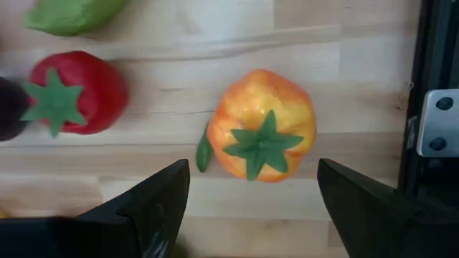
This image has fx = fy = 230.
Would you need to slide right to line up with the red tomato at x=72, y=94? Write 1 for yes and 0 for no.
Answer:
0
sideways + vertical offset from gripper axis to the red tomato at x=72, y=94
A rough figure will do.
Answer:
left 13 centimetres, up 2 centimetres
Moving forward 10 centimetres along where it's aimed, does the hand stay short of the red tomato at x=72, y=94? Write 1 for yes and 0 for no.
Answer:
0
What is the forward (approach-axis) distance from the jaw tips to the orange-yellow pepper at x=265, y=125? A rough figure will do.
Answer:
4 centimetres
